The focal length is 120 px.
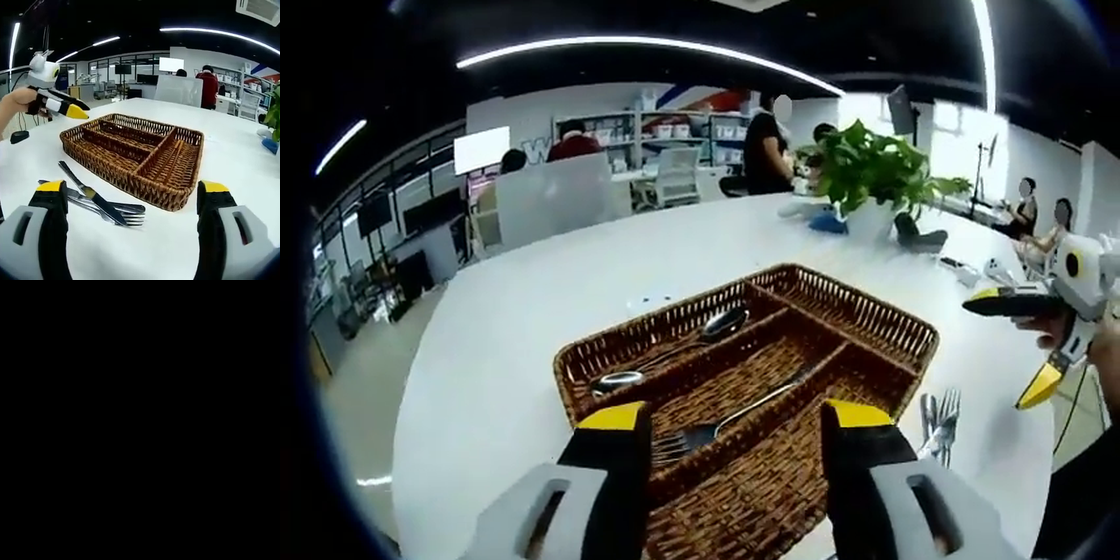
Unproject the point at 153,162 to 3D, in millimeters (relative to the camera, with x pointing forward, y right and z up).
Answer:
(265, 29, -49)

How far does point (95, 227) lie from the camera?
14.2 cm

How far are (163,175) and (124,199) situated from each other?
0.098 meters

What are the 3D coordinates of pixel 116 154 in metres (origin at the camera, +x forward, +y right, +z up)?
(0.309, -0.059, -0.037)

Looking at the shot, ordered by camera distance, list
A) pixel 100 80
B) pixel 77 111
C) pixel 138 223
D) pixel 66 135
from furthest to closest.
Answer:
pixel 100 80 > pixel 66 135 > pixel 77 111 > pixel 138 223

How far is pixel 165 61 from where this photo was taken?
2.226 m

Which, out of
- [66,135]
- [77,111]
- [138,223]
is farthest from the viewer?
[66,135]

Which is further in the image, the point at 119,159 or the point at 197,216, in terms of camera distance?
the point at 119,159

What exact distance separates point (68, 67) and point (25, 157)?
20.033 feet

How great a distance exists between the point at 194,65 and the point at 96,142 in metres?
4.371

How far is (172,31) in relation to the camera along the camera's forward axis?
8.132 feet

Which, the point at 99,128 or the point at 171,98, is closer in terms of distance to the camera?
the point at 99,128

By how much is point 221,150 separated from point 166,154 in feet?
0.675

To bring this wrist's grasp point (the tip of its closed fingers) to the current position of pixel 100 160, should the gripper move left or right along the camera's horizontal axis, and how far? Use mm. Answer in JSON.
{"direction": "left", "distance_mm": 73}

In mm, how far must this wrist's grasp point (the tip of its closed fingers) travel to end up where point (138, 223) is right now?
86

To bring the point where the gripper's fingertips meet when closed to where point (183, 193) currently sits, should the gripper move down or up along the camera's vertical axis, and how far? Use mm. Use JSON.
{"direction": "down", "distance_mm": 29}

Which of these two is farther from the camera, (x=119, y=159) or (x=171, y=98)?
(x=171, y=98)

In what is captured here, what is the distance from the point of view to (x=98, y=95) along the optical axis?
4.520 meters

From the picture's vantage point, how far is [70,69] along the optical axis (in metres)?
4.435

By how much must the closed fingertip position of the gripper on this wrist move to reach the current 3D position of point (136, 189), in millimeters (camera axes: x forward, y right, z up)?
(65, -5, -39)

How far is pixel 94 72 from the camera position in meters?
4.714

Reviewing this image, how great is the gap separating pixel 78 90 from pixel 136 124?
4357 millimetres

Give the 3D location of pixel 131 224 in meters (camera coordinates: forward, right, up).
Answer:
(0.155, -0.010, -0.128)

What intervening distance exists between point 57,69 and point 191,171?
394 mm

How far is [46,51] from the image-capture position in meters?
0.387

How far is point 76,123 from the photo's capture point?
1.678ft

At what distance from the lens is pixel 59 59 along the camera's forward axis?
4001 millimetres
